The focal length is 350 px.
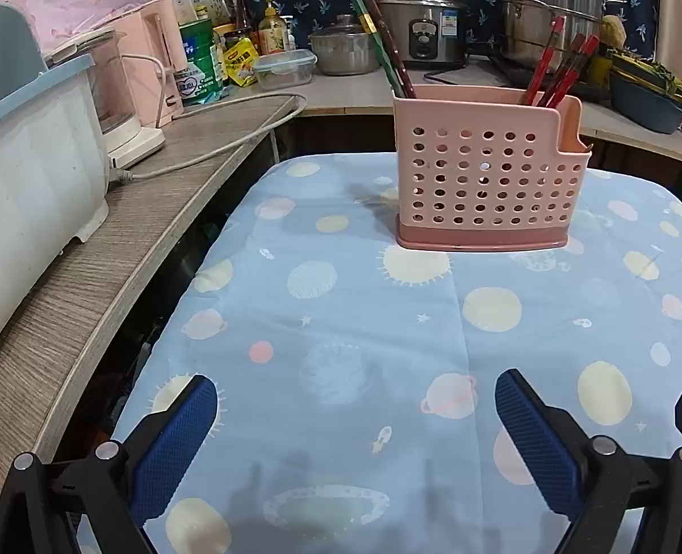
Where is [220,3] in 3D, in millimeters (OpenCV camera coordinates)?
(-405, -893, 832)

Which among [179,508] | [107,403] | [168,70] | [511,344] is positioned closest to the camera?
[179,508]

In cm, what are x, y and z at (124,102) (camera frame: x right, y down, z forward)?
(-36.7, -28.9, 44.8)

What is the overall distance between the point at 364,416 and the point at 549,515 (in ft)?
0.467

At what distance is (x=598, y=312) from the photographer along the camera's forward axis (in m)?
0.245

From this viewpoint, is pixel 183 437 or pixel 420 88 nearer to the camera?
pixel 183 437

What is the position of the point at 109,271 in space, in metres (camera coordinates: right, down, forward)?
(-0.203, -0.005, 0.257)

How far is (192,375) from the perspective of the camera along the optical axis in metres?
0.252

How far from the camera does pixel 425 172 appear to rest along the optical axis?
278 mm

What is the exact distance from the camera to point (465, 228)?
0.308 m

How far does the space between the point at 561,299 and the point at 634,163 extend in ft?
2.217

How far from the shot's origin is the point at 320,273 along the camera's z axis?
1.047ft

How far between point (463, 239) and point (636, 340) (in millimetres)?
192

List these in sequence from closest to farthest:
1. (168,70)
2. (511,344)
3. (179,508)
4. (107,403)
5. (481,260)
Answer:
(179,508), (511,344), (481,260), (107,403), (168,70)

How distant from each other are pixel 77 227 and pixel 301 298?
24.4 cm

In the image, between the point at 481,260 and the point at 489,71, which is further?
the point at 489,71

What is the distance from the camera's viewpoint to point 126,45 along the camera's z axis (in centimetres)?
40.8

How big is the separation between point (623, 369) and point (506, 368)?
107mm

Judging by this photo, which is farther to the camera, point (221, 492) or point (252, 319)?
point (252, 319)

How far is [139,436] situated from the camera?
73 millimetres

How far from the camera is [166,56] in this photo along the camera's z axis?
0.466m

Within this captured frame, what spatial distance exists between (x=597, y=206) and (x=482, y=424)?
335 mm

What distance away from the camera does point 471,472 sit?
7.07 inches
